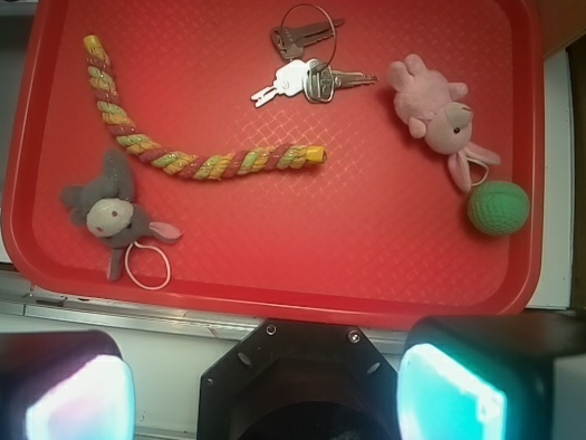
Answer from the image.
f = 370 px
* **the green ball depth (from camera):** 26 cm
* **the green ball width (real):** 4 cm
* **direct distance the pink plush at (436,115)–the green ball at (497,207):** 8 cm
* **distance the grey plush animal at (107,207) to the red tray at (250,266):** 11 cm
